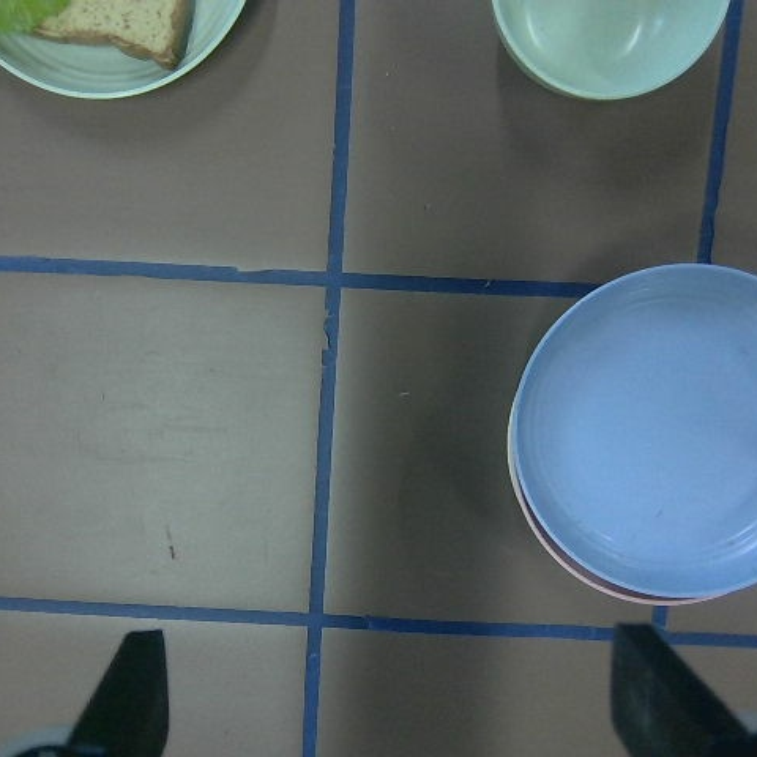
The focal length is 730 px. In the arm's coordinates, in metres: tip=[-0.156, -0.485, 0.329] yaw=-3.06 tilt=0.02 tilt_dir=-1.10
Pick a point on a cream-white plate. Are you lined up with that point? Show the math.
Cream-white plate: at (93, 71)
Going straight down, the gripper lands at: (353, 418)
Error right in the picture ≈ -0.161 m
Error up in the picture ≈ 0.227 m
Picture right, in the arm's axes = (cos(yaw), sin(yaw)) = (cos(-3.06), sin(-3.06)) = (-0.997, -0.082)
Picture up, in the arm's axes = (-sin(yaw), cos(yaw)) = (0.082, -0.997)
Move = error right × picture right + error up × picture up = -0.161 × (-0.997, -0.082) + 0.227 × (0.082, -0.997) = (0.179, -0.213) m
New position = tip + move = (-0.156, -0.485) + (0.179, -0.213) = (0.023, -0.698) m
Distance to move = √(0.179² + (-0.213)²) = 0.278 m
Lined up (within 0.02 m)? 0.278 ≥ 0.02, so no
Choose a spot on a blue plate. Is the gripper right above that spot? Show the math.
Blue plate: at (672, 417)
Going straight down, the gripper lands at: (353, 418)
Error right in the picture ≈ 0.213 m
Error up in the picture ≈ -0.001 m
Picture right, in the arm's axes = (cos(yaw), sin(yaw)) = (cos(-3.06), sin(-3.06)) = (-0.997, -0.082)
Picture up, in the arm's axes = (-sin(yaw), cos(yaw)) = (0.082, -0.997)
Move = error right × picture right + error up × picture up = 0.213 × (-0.997, -0.082) + (-0.001) × (0.082, -0.997) = (-0.212, -0.016) m
New position = tip + move = (-0.156, -0.485) + (-0.212, -0.016) = (-0.368, -0.501) m
Distance to move = √((-0.212)² + (-0.016)²) = 0.213 m
Lined up (within 0.02 m)? 0.213 ≥ 0.02, so no
